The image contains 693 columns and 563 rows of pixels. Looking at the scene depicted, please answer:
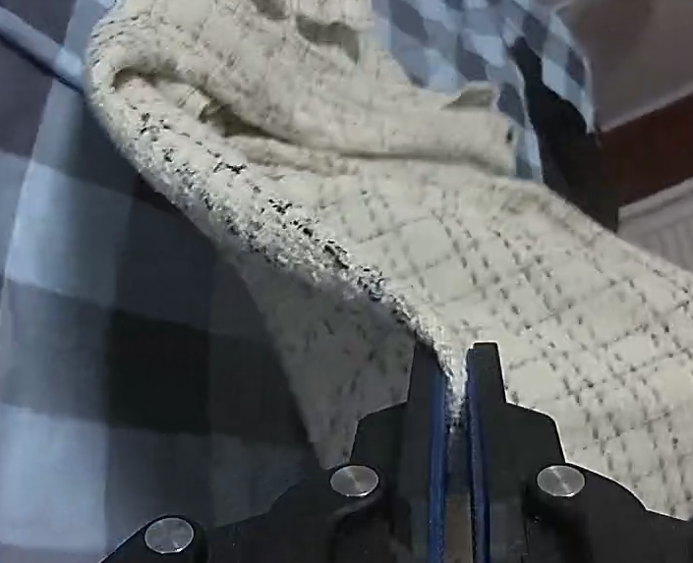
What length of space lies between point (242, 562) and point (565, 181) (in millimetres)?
1104

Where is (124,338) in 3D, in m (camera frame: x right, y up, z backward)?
(-0.145, -0.040, -0.377)

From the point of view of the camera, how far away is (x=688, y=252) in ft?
7.009

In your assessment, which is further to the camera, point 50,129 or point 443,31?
point 443,31

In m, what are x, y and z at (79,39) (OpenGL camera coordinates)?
(-0.209, 0.171, -0.401)

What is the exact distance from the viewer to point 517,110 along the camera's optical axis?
1.010 m

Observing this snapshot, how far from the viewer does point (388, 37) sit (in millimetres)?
751

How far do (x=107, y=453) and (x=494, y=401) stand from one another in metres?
0.310

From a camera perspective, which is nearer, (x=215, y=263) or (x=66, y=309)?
(x=66, y=309)

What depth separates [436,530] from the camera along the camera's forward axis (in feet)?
0.251

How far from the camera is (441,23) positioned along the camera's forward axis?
893mm

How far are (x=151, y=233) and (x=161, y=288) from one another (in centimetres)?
3.9

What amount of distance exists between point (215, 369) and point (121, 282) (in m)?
0.090

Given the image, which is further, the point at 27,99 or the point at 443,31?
the point at 443,31

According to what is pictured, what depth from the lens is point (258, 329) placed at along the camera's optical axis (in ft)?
1.516

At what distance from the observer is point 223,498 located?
39.4 cm

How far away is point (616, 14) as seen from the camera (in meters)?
2.484

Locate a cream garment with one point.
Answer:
(405, 184)
